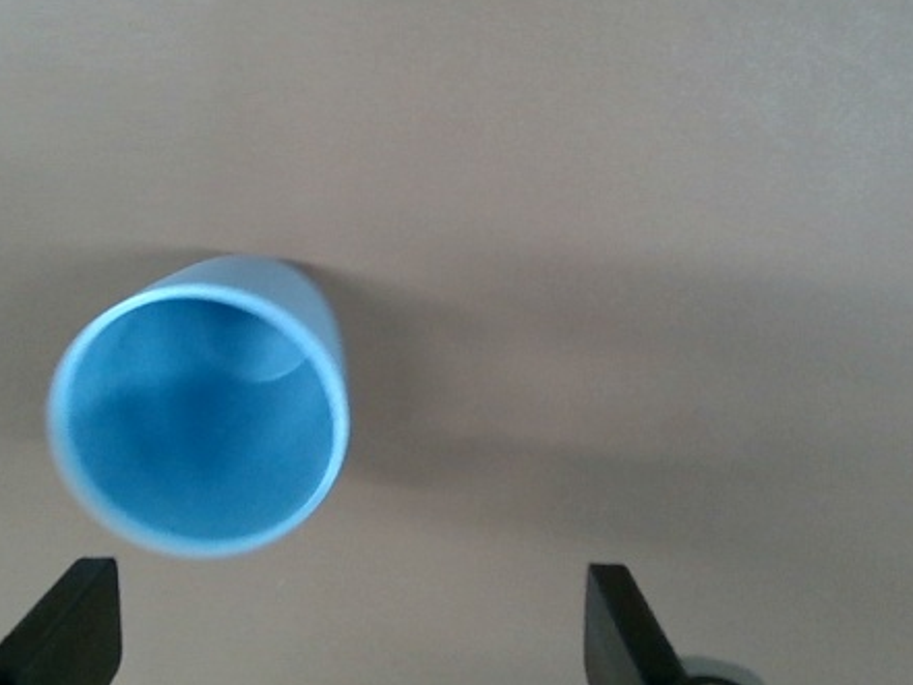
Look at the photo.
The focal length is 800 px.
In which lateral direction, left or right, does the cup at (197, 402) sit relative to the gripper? Easy: left.
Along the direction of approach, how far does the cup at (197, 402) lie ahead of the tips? 139 millimeters.
